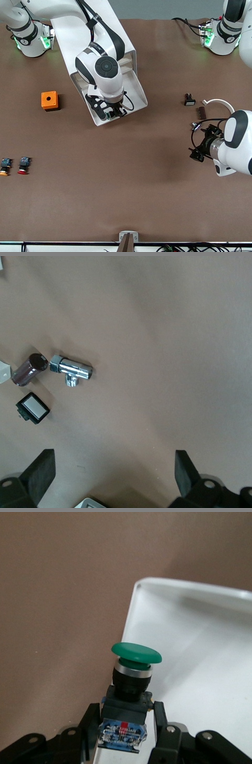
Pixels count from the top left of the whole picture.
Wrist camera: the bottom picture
Say the depth of the drawer seen at x=222, y=669. Use mm. A rough figure will do. Tell me briefly.
It's 262 mm away.
Say the depth of point x=140, y=559. Use mm. A rough figure will do. Tell me briefly.
It's 256 mm away.
Say the depth of the button seen at x=130, y=685. Use mm. A rough figure will do. Tell me briefly.
It's 150 mm away.
Say the depth of point x=225, y=577. Use mm. A rough figure will do. Tell me briefly.
It's 256 mm away.
Say the depth of point x=168, y=708. Use mm. A rough figure will do. Tell me briefly.
It's 272 mm away.
Say the depth of point x=124, y=717. Use mm. A rough figure will do. Tell me briefly.
It's 149 mm away.
Who's farther from the camera here, point x=12, y=736 or point x=228, y=656? Tell me briefly.
Point x=12, y=736, I'd say.
